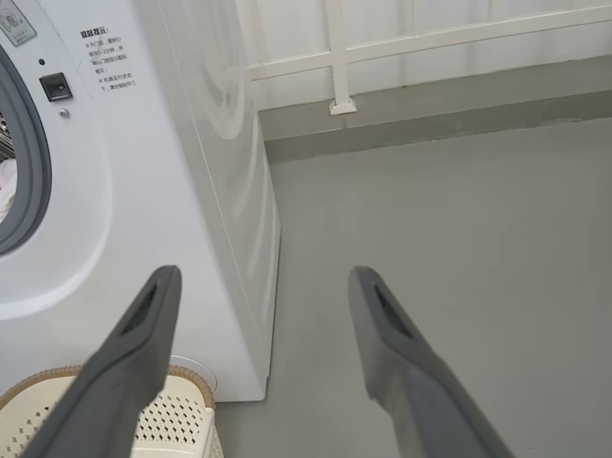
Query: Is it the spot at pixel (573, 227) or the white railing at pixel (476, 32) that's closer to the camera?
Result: the spot at pixel (573, 227)
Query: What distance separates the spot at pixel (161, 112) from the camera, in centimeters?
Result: around 33.5 cm
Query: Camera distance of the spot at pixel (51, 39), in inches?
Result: around 12.3 in
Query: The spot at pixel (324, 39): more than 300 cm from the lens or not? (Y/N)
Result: N
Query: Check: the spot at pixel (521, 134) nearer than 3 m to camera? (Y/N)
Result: Y
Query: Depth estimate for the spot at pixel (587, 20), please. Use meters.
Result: around 1.086 m
